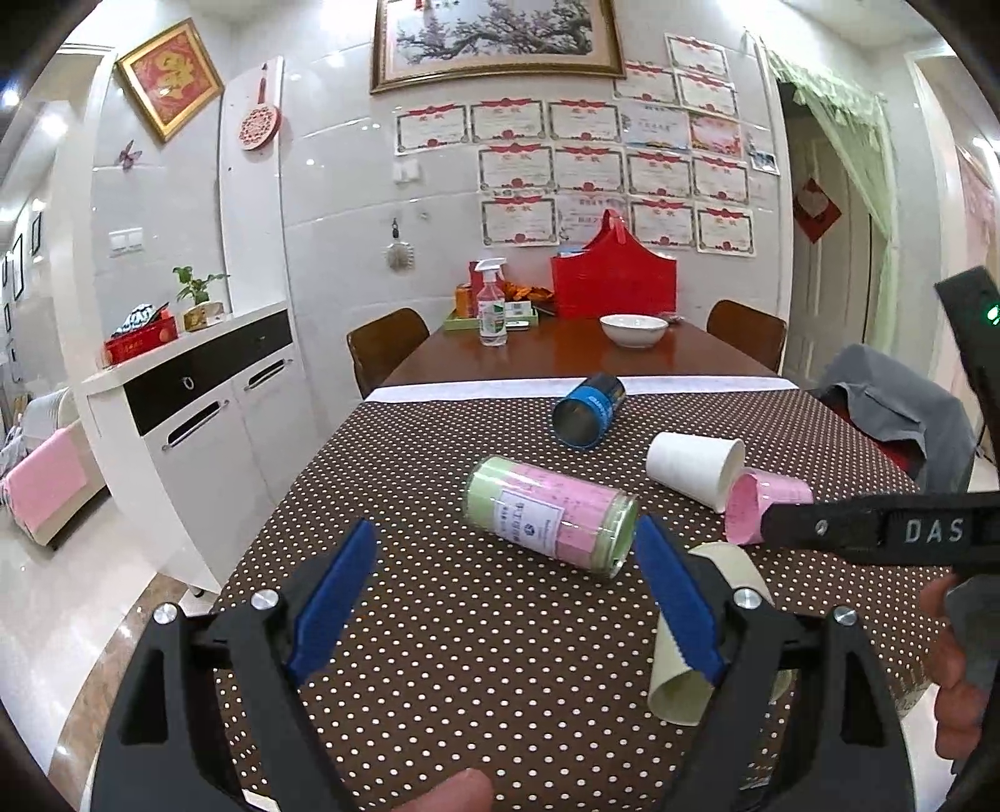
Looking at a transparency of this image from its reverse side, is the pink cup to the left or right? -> Left
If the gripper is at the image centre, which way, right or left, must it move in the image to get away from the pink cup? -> Left
